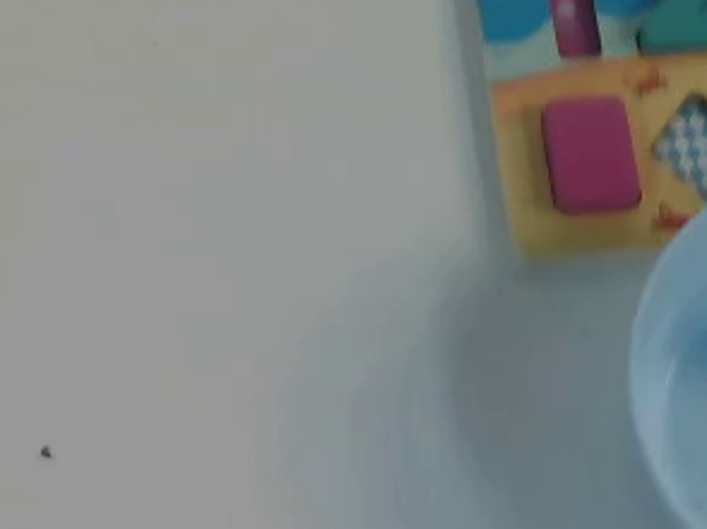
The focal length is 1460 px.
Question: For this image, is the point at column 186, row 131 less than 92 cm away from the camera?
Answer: yes

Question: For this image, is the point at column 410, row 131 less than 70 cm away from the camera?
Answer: yes

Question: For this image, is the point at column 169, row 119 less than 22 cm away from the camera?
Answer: no

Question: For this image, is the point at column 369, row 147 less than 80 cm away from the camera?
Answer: yes

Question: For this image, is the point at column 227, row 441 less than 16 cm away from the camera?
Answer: no

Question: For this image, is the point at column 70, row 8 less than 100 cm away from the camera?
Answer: yes

